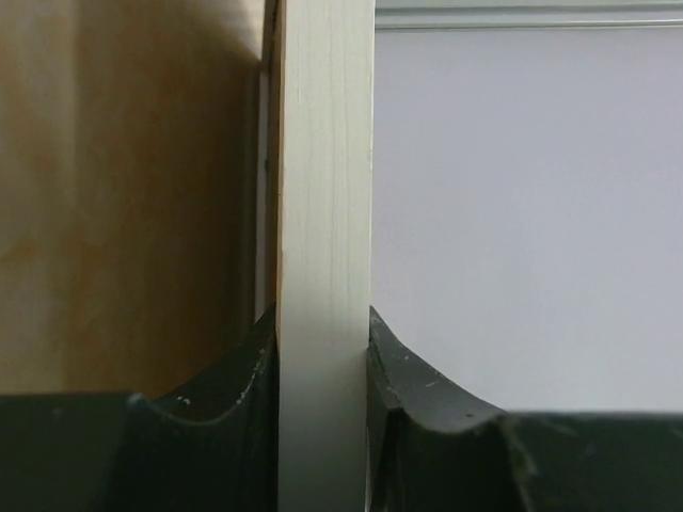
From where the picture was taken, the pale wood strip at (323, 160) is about 4.0 inches away.
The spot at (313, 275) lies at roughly 4.0 inches from the camera.
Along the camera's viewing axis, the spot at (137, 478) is 1.3 inches out.
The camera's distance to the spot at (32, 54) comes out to 5.0 inches.
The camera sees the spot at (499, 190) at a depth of 18.9 inches.
